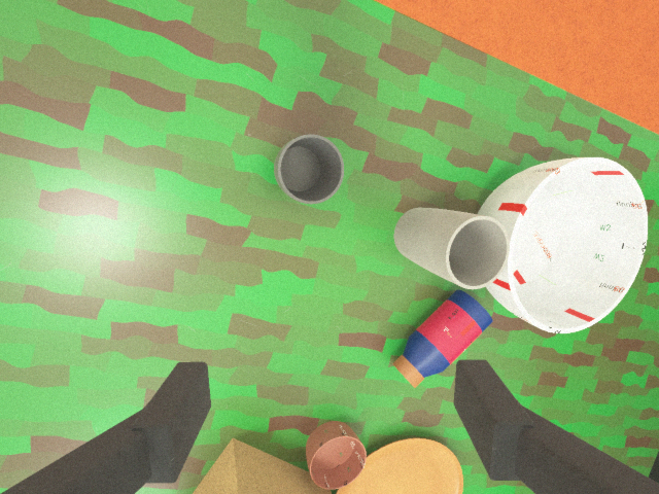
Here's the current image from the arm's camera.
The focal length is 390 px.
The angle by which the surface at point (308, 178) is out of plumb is 90 degrees.
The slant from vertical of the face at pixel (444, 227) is 0 degrees.
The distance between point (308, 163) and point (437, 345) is 20 cm.
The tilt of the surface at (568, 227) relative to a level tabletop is 58 degrees.
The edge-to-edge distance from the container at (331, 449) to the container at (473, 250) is 17 cm.
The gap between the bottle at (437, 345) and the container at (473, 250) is 4 cm.
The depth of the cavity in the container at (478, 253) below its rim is 9 cm.
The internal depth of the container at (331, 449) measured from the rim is 2 cm.
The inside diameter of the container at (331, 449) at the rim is 5 cm.
